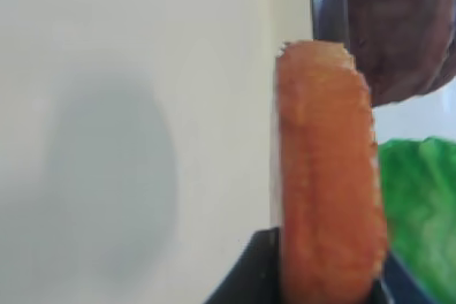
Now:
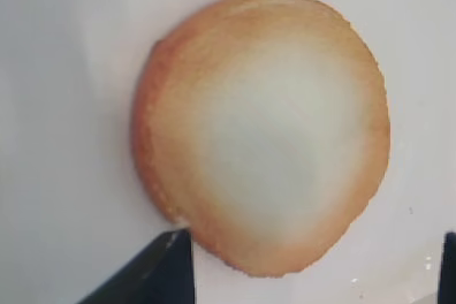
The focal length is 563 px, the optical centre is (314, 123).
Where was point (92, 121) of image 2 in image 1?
out of view
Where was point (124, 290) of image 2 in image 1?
on the gripper
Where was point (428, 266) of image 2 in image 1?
hidden
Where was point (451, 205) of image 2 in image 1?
hidden
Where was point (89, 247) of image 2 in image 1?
out of view
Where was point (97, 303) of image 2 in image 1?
on the gripper
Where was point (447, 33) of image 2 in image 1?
[243, 88]
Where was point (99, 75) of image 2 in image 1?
out of view
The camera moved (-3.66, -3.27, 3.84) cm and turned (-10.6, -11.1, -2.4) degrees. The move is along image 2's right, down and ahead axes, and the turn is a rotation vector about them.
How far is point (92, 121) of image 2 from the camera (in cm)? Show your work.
In image 1: out of view, so can't triangulate
Depth by eye ≈ 16.3 cm
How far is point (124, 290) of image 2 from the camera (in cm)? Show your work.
In image 1: it moves with the camera, so can't triangulate
Depth by eye ≈ 9.1 cm
